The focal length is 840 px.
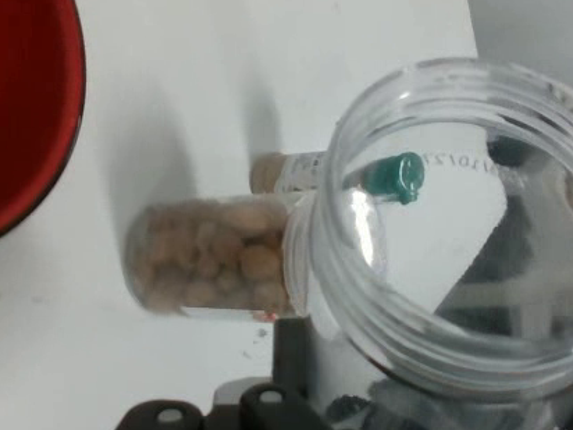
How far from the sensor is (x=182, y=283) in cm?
41.4

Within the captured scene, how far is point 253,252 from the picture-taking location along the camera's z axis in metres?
0.39

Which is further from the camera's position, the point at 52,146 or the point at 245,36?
the point at 245,36

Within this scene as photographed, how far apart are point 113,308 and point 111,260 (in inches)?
0.95

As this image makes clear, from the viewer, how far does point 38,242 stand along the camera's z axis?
0.39 m

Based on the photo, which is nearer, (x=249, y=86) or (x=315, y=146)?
(x=249, y=86)

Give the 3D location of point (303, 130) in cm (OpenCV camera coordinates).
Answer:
(1.2, -5.7, 56.7)

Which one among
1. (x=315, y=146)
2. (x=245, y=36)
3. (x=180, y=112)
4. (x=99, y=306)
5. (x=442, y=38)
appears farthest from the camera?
(x=442, y=38)

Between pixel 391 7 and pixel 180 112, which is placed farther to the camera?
pixel 391 7

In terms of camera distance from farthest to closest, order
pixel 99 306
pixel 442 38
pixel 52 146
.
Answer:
pixel 442 38 → pixel 99 306 → pixel 52 146

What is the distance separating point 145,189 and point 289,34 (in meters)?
0.17

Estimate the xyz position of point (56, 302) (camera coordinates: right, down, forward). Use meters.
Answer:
(-0.109, 0.042, 0.400)

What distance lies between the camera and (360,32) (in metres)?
0.63

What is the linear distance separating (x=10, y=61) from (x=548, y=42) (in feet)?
2.96

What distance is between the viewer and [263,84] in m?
0.53

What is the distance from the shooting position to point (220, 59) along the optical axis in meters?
0.50

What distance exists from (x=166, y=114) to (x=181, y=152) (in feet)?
0.07

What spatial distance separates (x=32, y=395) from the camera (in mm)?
386

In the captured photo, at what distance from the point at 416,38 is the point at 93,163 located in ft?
1.19

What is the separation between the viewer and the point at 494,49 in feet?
3.78

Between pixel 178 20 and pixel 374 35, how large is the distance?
8.45 inches

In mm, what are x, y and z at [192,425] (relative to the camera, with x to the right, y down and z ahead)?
(-15, 34, 136)

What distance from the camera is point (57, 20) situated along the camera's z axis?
339 millimetres
